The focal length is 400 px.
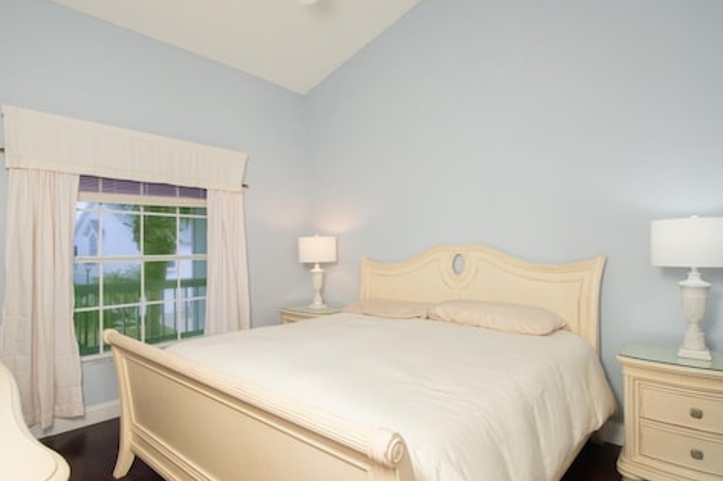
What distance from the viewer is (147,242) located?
124 inches

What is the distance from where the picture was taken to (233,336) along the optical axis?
89.1 inches

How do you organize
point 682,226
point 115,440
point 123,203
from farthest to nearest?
point 123,203 → point 115,440 → point 682,226

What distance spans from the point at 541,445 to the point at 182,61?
360cm

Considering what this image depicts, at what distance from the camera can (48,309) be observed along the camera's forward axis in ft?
8.18

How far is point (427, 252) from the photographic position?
3.29 meters

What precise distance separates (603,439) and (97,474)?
2944mm

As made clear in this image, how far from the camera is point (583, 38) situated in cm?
266

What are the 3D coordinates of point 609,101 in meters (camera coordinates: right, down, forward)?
(1.53, -0.86, 2.56)

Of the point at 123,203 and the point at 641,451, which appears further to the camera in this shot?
the point at 123,203

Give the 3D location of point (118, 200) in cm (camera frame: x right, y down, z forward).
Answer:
(-184, -30, 295)

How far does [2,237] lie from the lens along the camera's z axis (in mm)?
2410

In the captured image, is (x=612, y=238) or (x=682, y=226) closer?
(x=682, y=226)

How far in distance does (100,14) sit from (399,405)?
3.30m

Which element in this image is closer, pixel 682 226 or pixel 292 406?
pixel 292 406

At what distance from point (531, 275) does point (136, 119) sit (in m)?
3.11

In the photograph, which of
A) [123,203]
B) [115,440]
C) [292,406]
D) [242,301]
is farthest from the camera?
[242,301]

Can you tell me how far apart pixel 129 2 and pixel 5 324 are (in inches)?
90.3

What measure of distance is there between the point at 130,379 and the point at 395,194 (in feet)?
8.02

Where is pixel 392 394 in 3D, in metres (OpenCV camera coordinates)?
(0.10, 0.53, 1.37)

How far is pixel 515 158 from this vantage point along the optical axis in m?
2.91

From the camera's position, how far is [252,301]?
3.78 meters

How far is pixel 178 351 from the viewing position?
1.97m
